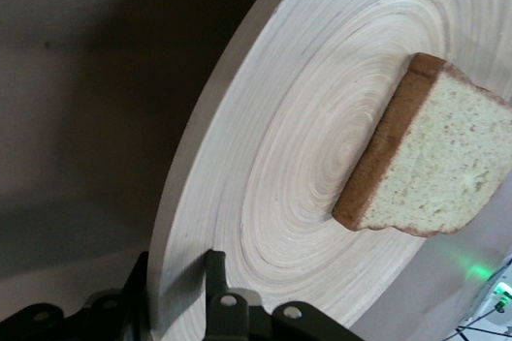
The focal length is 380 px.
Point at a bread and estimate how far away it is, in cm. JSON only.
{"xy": [430, 156], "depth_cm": 22.0}
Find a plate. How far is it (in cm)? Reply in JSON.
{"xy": [300, 185], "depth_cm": 18.8}
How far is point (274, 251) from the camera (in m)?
0.196
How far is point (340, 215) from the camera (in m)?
0.220
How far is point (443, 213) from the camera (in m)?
0.256
